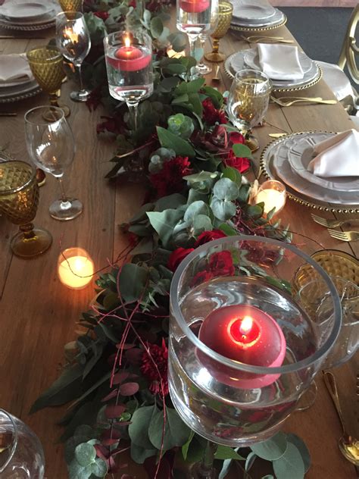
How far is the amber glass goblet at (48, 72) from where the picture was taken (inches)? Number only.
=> 57.9
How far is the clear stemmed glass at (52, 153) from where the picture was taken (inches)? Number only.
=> 49.0
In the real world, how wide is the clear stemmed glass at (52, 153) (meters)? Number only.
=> 0.078
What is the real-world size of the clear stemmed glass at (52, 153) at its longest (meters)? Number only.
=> 0.209
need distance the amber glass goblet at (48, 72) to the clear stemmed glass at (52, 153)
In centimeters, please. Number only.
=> 30.9
